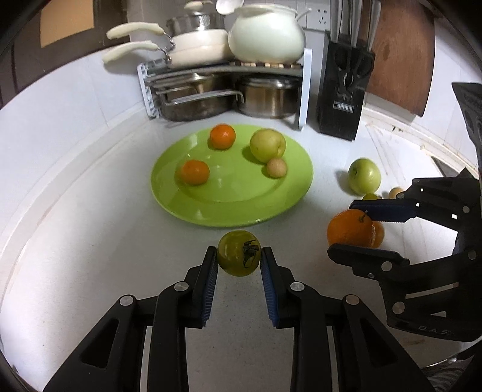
> Sweeping a vertical line from the image's left edge toward its right, would it reach the black knife block at 339,105 before the fruit at 238,248?
no
> If you stuck a marker halfway between the black knife block at 339,105 and the fruit at 238,248, which side of the marker would the fruit at 238,248 be on, right or left?
left
> With a depth crop keeping only points farther than some threshold, which of the black knife block at 339,105 or the fruit at 238,248 could be kept while the other is removed?
the black knife block
> Suppose the image is a map with north at the top. Is the black knife block at 339,105 north of the fruit at 238,248?
yes
> Is the sign of range_to(the black knife block at 339,105) minus range_to(the fruit at 238,248) positive or negative?
positive
